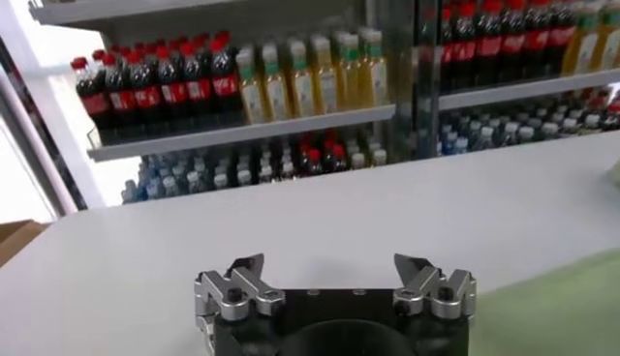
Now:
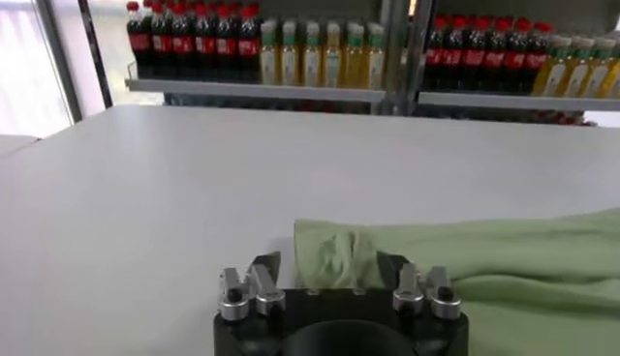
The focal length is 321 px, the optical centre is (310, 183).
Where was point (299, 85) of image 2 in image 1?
[293, 117]
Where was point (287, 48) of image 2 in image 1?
[271, 78]
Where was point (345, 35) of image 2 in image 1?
[334, 48]
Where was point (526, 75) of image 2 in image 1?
[553, 55]
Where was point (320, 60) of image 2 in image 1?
[312, 84]
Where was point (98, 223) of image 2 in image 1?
out of view
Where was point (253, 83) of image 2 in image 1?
[238, 126]
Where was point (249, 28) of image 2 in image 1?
[223, 63]
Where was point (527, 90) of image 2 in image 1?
[556, 71]
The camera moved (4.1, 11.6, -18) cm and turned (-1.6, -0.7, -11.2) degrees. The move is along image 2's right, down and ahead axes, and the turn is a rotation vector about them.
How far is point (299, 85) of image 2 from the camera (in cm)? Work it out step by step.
Same point in image 1: (293, 117)
Lens distortion: small
Without the rotation = (293, 117) rotated by (1.6, 0.7, 11.2) degrees = (311, 106)
Parallax in y = 106 - 85 = 21 px
Pixels from centre = 106 - 183 = -77 px
Depth = (focal length * move down - pixels from centre * move ahead) / parallax = (321 * 11.6 - (-77) * (-18)) / 21 = (3723.6 - 1386) / 21 = 2337.6 / 21 = 111.3 cm
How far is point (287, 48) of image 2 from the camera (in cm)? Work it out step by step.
Same point in image 1: (271, 78)
Lens distortion: small
Without the rotation = (271, 78) rotated by (1.6, 0.7, 11.2) degrees = (297, 63)
Parallax in y = 63 - 48 = 15 px
Pixels from centre = 63 - 183 = -120 px
Depth = (focal length * move down - pixels from centre * move ahead) / parallax = (321 * 11.6 - (-120) * (-18)) / 15 = (3723.6 - 2160) / 15 = 1563.6 / 15 = 104.2 cm
